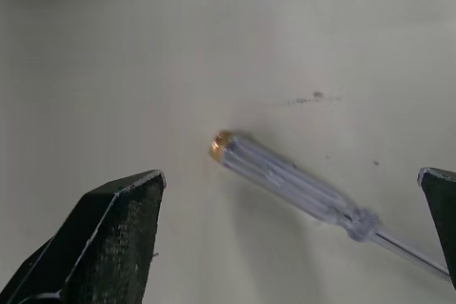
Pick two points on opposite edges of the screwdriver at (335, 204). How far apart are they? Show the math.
Physical size ≈ 1.4 cm
Edge pixels: (325, 222), (342, 192)
Size in the image = √((342 − 325)² + (222 − 192)²) = 34 px
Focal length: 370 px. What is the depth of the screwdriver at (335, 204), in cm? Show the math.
Distance = focal length × physical size ÷ size in the image = 370 × 1.4 ÷ 34 = 15.2 cm
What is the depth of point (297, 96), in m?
0.155
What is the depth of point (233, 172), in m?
0.143
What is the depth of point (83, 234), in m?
0.061
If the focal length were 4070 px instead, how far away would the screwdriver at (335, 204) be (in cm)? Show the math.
Distance = focal length × physical size ÷ size in the image = 4070 × 1.4 ÷ 34 = 167.6 cm
